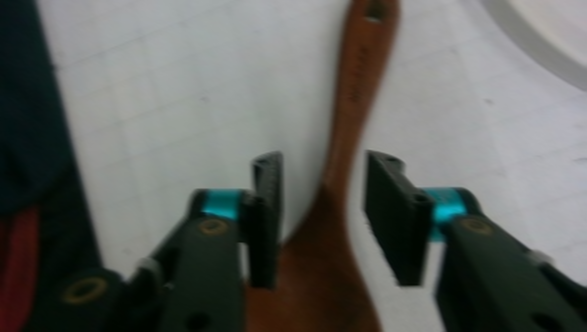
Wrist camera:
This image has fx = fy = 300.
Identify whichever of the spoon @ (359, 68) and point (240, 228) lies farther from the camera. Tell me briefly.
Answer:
The spoon @ (359, 68) is deeper.
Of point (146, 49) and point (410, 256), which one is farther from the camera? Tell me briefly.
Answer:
Probably point (146, 49).
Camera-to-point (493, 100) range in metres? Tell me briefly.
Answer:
0.130 m from the camera.
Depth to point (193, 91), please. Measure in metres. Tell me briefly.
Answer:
Its depth is about 0.147 m.
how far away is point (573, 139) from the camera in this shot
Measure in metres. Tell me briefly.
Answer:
Close to 0.125 m.
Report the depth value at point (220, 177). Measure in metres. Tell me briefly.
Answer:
About 0.142 m from the camera.
